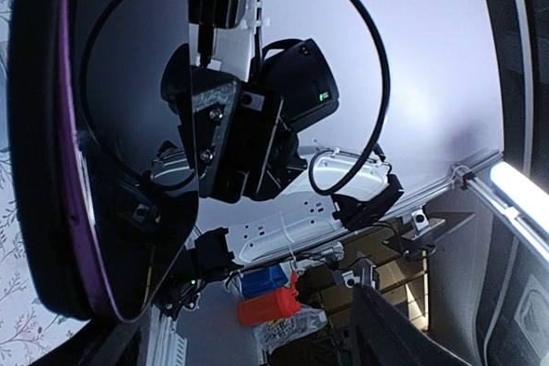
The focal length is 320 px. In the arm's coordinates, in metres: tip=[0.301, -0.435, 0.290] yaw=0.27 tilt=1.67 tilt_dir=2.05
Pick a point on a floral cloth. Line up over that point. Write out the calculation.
Floral cloth: pixel (4, 330)
Going straight down, the gripper lands: left of the image
Gap right in the image ≈ 0.039 m
Gap up in the image ≈ 0.082 m
Image right, in the arm's axes = (cos(yaw), sin(yaw)) = (cos(0.27), sin(0.27)) = (0.964, 0.267)
Image up, in the arm's axes = (-sin(yaw), cos(yaw)) = (-0.267, 0.964)
Move = gap right * image right + gap up * image up = 0.039 * (0.964, 0.267) + 0.082 * (-0.267, 0.964) = (0.016, 0.089) m
Target = tip + move = (0.301, -0.435) + (0.016, 0.089) = (0.317, -0.346) m
Distance to move = sqrt(0.016^2 + 0.089^2) = 0.090 m
Lined up already (within 0.02 m)? 0.090 >= 0.02, so no
